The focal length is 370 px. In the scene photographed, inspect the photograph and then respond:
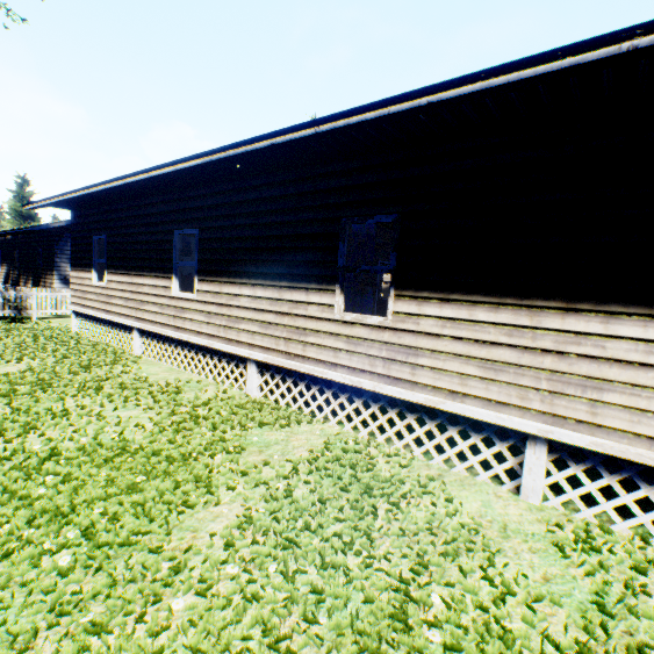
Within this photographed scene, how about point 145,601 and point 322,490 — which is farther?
point 322,490

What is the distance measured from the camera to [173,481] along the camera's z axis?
4216mm

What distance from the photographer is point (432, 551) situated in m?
3.55

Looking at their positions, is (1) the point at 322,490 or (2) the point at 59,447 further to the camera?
(2) the point at 59,447

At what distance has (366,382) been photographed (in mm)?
5647

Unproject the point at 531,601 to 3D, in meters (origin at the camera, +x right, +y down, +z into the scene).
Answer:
(1.61, 2.17, 3.04)

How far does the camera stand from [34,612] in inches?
101

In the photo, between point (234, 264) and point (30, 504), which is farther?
point (234, 264)

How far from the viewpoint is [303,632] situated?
102 inches

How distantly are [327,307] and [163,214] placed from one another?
18.7ft

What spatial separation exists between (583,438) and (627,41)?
3547mm

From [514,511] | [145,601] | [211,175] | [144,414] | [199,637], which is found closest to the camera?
[199,637]

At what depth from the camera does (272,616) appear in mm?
2702

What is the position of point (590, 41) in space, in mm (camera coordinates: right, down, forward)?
(1990, -2169, 2852)

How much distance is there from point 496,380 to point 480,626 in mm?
2611

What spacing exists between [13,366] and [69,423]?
4646mm

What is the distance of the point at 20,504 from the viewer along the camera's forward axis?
3.61 meters

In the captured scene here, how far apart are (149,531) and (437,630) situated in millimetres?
2560

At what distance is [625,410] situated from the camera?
3.91 metres

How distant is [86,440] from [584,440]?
6.21 metres

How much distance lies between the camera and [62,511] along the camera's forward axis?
3598mm

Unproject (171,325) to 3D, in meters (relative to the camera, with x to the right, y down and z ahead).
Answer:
(-3.92, -0.04, 9.20)

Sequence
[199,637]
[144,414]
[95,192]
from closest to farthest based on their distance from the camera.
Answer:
[199,637], [144,414], [95,192]
